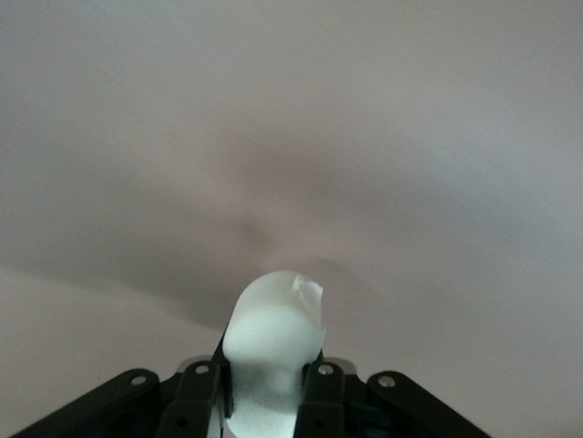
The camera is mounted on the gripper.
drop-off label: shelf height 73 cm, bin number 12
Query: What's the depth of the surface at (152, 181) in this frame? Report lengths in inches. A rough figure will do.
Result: 6
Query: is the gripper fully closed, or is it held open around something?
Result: held partly open around something
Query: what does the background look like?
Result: a plain, greyish surface with soft shadows
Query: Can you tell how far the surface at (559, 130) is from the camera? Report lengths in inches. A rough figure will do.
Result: 6
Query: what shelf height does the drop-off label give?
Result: 73 cm
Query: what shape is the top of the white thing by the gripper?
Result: rounded, like a dome
